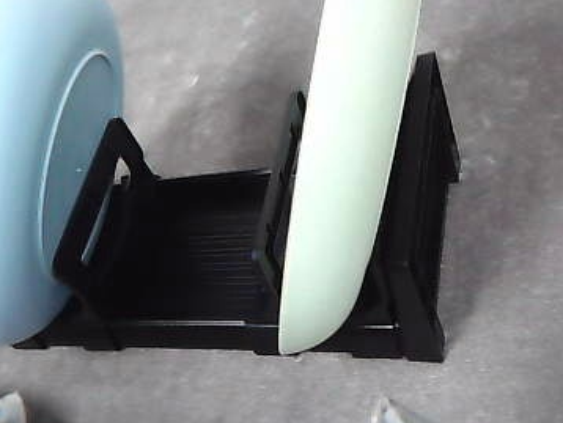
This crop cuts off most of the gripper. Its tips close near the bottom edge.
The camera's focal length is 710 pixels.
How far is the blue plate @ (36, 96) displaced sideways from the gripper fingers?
67 mm left.
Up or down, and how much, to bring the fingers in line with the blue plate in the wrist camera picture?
39 mm up.
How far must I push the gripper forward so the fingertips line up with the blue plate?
184 mm.
